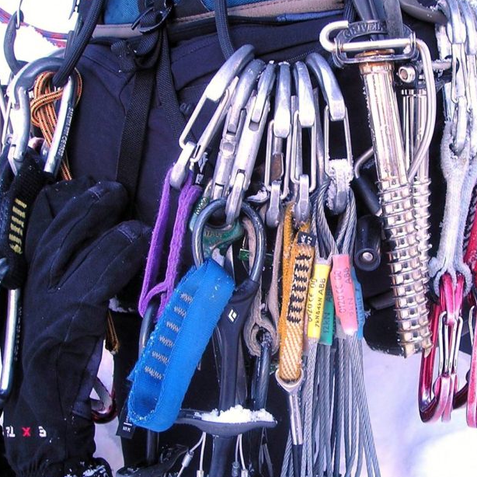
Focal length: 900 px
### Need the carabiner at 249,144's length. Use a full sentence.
The span of the carabiner at 249,144 along its longest direction is 3.8 in.

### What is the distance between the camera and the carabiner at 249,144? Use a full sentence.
In this image, the depth of the carabiner at 249,144 is roughly 20.6 in.

